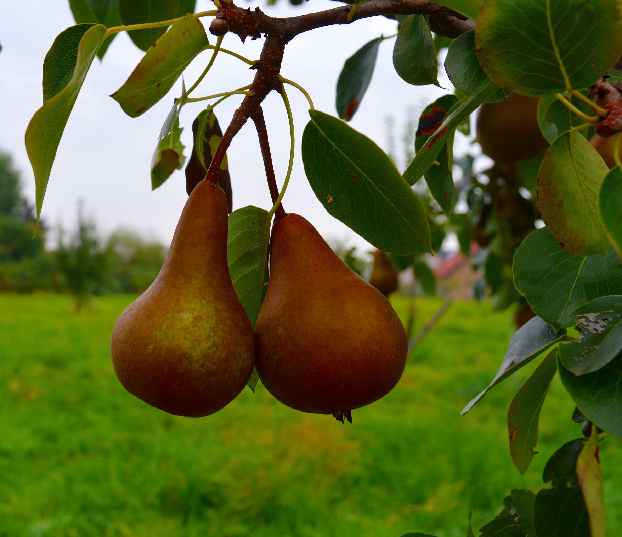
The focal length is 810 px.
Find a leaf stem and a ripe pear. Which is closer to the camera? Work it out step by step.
Leaf stem: pixel (291, 151), depth ≈ 42.2 cm
Ripe pear: pixel (188, 321), depth ≈ 36.7 cm
Compare the depths: 36.7 < 42.2
Closer to the camera: ripe pear
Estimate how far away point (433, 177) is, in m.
0.491
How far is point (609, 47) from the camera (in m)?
0.326
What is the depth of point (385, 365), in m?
0.383
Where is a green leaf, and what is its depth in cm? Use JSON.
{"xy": [59, 103], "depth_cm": 35.8}
